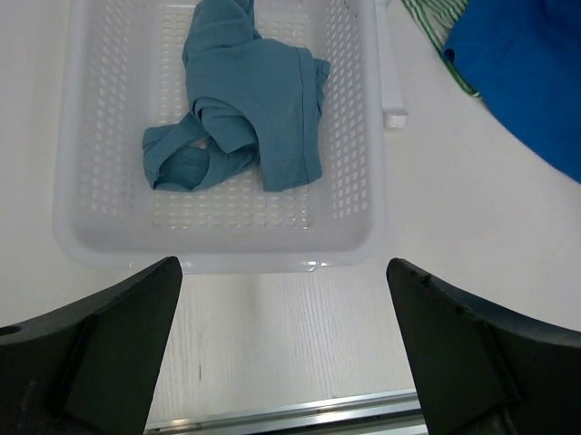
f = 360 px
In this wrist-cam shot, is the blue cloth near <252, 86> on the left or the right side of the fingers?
Left.
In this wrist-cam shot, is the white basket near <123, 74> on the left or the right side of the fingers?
Left.
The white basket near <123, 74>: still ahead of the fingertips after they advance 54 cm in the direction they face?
No.
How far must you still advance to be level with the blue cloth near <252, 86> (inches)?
8.9 in.
